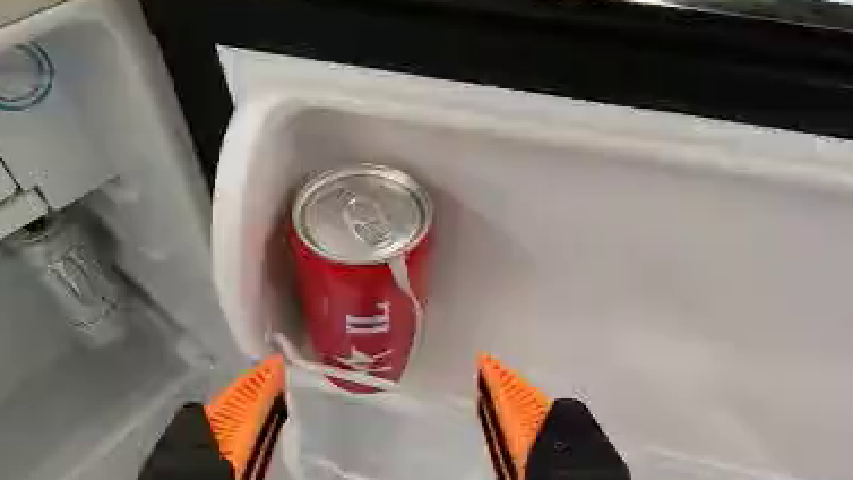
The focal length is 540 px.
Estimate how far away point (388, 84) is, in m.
0.195
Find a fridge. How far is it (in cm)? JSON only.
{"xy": [770, 227], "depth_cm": 19.8}
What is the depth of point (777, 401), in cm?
25.1
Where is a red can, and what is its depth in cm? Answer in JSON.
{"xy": [358, 216], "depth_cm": 20.8}
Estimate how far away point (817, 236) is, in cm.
19.4
